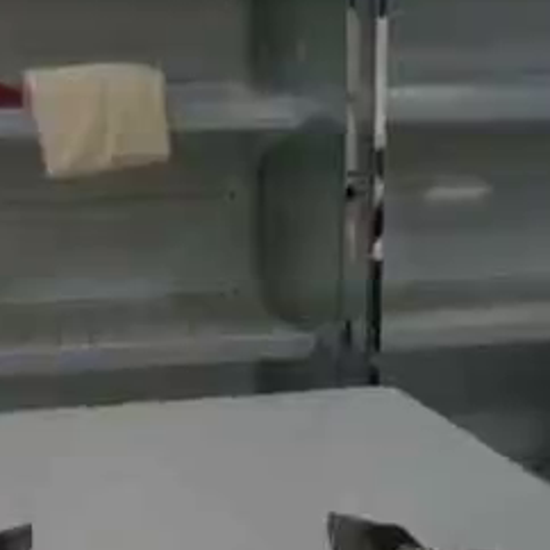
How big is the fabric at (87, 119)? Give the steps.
Real size ≈ 19.6 cm
Opposite edges: (36, 125), (168, 112)
Size in the image = √((168 − 36)² + (125 − 112)²) = 133 px
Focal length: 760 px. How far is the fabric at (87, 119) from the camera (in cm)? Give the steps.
Distance from the camera = focal length × real size / size in the image = 760 × 19.6 / 133 = 112.0 cm
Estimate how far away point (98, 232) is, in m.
1.52
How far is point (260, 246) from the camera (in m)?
1.55
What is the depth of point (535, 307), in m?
1.39
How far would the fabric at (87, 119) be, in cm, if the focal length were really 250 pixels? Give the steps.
Distance from the camera = focal length × real size / size in the image = 250 × 19.6 / 133 = 36.8 cm
